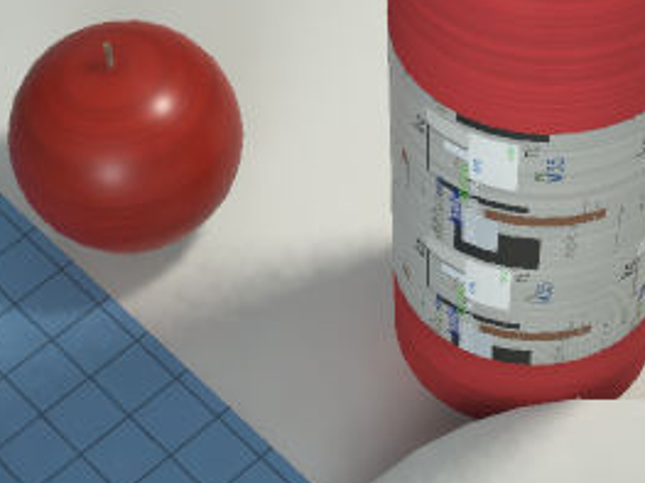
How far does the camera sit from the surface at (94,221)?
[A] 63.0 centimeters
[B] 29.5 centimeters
A
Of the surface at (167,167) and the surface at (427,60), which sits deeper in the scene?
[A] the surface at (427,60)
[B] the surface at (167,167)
B
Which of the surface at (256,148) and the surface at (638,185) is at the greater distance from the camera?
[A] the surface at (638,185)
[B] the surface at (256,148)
B
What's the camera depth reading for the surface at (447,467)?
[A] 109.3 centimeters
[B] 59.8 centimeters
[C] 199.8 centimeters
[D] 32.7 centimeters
B
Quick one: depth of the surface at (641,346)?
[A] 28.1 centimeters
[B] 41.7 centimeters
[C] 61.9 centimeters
C
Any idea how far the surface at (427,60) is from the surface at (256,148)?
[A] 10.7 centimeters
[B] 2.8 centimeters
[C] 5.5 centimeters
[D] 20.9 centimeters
D
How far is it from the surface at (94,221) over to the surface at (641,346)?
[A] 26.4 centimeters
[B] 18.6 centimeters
B
